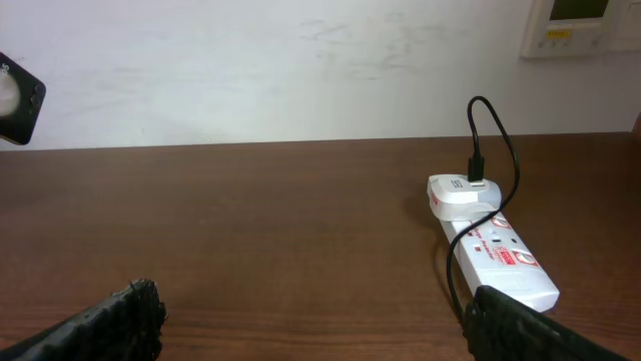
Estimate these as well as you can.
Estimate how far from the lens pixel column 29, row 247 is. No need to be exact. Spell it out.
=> Fifteen inches
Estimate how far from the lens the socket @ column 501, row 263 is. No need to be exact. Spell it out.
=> Twelve inches
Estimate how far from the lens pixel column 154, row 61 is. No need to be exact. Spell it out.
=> Twenty-two inches
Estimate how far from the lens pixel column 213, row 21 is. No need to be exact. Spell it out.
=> Twenty-one inches
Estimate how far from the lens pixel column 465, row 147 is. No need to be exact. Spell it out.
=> Twenty-two inches
